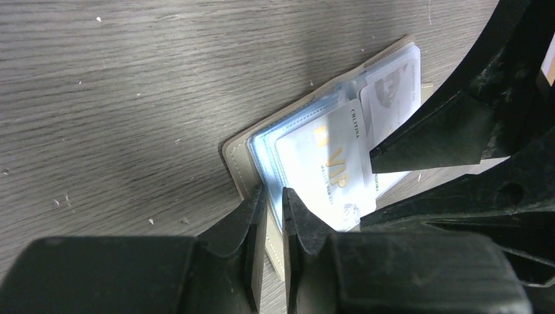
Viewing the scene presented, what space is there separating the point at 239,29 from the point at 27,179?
0.306ft

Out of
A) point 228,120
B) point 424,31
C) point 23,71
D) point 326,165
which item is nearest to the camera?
point 23,71

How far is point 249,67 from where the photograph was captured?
0.127 meters

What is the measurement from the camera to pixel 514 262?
125mm

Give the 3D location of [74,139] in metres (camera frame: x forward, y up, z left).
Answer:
(0.095, 0.007, 0.069)

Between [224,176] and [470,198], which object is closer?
[470,198]

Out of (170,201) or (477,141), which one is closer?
(170,201)

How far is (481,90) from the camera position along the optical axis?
124 millimetres

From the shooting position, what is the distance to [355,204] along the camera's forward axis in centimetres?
18.2

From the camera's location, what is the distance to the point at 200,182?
5.12 inches

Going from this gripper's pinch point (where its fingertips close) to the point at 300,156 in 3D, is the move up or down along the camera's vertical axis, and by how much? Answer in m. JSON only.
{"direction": "up", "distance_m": 0.019}

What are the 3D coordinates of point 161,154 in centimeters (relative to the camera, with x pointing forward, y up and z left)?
(11.5, 0.2, 4.7)

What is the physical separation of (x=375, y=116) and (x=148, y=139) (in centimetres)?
12.8

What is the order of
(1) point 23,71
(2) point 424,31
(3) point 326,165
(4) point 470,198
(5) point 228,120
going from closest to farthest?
(1) point 23,71
(4) point 470,198
(5) point 228,120
(3) point 326,165
(2) point 424,31

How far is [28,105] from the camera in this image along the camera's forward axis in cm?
8.5

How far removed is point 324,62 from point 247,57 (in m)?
0.049

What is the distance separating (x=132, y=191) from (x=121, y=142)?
0.067ft

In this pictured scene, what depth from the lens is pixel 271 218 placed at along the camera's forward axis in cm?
15.9

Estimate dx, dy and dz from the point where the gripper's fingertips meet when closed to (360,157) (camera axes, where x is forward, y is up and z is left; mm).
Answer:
(23, 18, -53)

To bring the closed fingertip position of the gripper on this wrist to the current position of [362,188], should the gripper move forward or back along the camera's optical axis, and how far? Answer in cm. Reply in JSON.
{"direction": "forward", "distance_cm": 3.2}

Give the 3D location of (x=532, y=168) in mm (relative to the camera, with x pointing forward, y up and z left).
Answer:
(86, -3, -78)

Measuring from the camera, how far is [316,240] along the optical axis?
7.9 centimetres

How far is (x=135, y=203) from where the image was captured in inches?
4.51

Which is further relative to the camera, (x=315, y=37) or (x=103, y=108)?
(x=315, y=37)

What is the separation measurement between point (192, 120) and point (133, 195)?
3.8 centimetres

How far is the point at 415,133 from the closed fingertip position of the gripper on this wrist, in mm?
82

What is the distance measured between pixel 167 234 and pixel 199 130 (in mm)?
50
